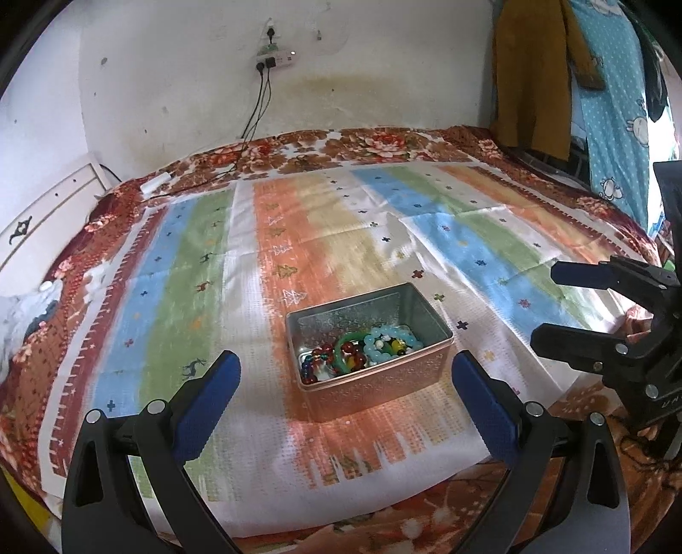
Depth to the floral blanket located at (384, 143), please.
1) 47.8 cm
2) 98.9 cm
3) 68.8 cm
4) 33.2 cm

2

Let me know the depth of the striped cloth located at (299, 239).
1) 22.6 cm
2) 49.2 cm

2

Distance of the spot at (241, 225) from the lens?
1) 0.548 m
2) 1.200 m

1

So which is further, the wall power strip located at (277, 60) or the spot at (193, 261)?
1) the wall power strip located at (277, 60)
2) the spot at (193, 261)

1

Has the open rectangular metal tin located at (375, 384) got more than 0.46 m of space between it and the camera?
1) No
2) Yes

1

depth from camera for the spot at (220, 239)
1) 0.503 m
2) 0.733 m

1

